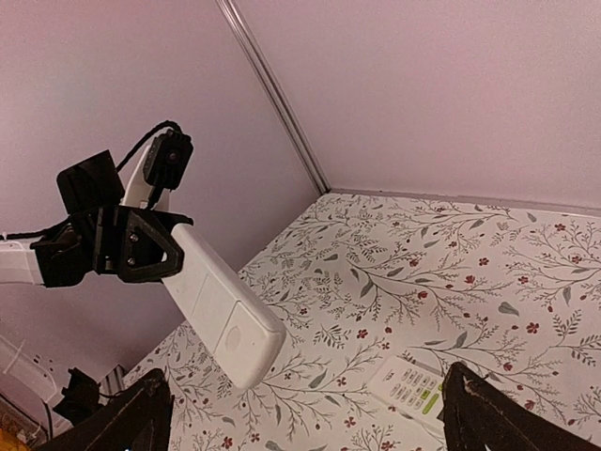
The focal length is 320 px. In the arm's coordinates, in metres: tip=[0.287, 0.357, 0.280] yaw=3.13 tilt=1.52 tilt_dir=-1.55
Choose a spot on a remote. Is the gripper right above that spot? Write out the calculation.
Remote: at (222, 315)
Spot straight below the gripper: below the image
Gap right in the image ≈ -0.067 m
Gap up in the image ≈ 0.082 m
Image right, in the arm's axes = (cos(yaw), sin(yaw)) = (cos(3.13), sin(3.13)) = (-1.000, 0.012)
Image up, in the arm's axes = (-sin(yaw), cos(yaw)) = (-0.012, -1.000)
Move = gap right × image right + gap up × image up = -0.067 × (-1.000, 0.012) + 0.082 × (-0.012, -1.000) = (0.066, -0.083) m
Target = tip + move = (0.287, 0.357) + (0.066, -0.083) = (0.353, 0.274) m
Length of the move = √(0.066² + (-0.083)²) = 0.106 m
Lined up (within 0.02 m)? 0.106 ≥ 0.02, so no
